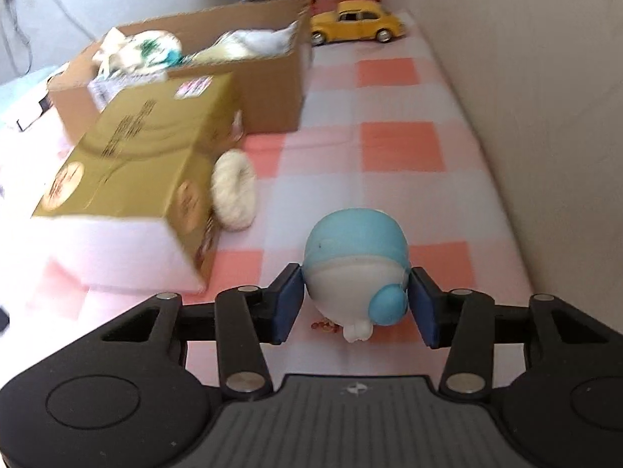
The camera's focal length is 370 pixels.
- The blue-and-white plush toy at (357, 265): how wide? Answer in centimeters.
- 3.7cm.
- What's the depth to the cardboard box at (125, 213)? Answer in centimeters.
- 14.0cm.
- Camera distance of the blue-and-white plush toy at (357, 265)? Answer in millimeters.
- 119mm.
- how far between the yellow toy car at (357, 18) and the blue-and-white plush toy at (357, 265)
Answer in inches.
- 13.5in.
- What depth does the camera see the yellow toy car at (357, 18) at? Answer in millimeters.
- 387mm.
